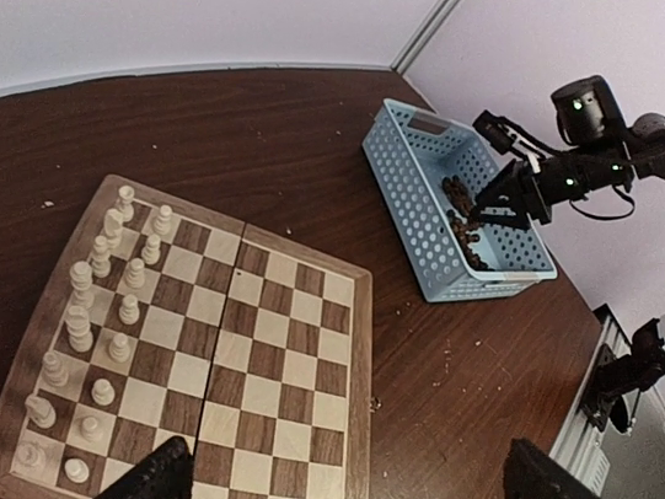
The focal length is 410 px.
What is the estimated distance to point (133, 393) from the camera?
0.847ft

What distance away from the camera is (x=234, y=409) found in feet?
0.946

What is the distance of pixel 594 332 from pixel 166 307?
73.0 cm

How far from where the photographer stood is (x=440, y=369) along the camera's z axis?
440 mm

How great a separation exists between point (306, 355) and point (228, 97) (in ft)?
1.216

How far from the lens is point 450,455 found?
38.0 centimetres

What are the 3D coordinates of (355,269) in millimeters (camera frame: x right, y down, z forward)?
(24, 21, 429)

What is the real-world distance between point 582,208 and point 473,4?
1.595 feet

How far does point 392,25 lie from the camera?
2.505 feet

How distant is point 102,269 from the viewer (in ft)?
0.950

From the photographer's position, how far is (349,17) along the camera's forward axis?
67.5cm

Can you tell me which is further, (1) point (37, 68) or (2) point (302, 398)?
(1) point (37, 68)

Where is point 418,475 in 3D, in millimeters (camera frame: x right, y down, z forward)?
(81, 217, 352)

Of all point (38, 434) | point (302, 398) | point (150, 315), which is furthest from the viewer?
point (302, 398)

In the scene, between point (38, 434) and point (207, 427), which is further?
point (207, 427)

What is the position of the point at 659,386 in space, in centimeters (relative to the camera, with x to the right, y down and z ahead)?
(70.9, 29.9, 67.2)

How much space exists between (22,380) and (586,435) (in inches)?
26.70

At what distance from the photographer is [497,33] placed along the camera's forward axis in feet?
2.414

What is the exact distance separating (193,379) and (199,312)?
0.056 m

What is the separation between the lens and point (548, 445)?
17.77 inches

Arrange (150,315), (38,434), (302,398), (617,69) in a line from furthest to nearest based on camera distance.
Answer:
(617,69)
(302,398)
(150,315)
(38,434)

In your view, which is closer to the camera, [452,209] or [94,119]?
[94,119]

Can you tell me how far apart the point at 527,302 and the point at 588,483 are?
0.976ft
